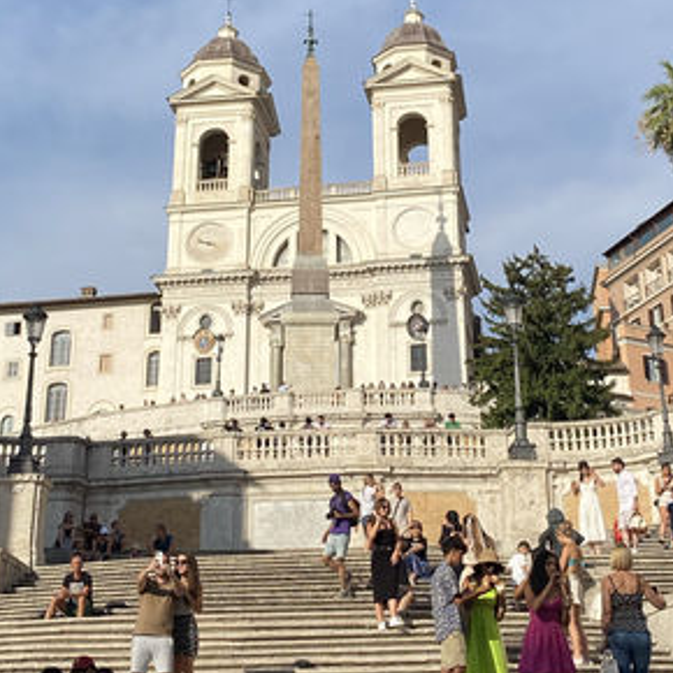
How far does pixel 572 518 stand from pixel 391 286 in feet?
148

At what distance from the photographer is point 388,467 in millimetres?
30156

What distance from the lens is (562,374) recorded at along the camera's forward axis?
46509 millimetres

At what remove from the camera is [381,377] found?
71.9 m

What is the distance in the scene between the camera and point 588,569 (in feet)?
62.7

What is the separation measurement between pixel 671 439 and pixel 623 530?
289 inches

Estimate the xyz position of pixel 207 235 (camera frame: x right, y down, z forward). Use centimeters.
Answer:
(-701, -551, 7704)

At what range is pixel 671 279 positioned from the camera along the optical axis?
258 feet

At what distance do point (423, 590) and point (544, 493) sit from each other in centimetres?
773

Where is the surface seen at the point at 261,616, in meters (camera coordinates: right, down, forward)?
(-0.92, 3.40, 17.83)

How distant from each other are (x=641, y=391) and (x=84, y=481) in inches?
1941

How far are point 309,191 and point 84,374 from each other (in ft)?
80.6

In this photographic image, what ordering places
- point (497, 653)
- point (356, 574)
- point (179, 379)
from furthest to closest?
point (179, 379) → point (356, 574) → point (497, 653)

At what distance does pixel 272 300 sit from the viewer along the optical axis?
7385cm

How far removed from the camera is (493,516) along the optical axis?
27504 millimetres

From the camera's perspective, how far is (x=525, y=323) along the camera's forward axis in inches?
1881

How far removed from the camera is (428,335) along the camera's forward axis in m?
72.4

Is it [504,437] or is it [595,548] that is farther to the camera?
[504,437]

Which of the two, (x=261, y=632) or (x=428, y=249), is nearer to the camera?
(x=261, y=632)

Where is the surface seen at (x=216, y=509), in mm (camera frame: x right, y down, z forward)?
(-2512, 3606, 30460)

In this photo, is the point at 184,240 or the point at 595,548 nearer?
the point at 595,548

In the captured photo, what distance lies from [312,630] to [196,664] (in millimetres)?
1717

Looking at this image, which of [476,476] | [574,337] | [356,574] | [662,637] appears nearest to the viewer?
[662,637]
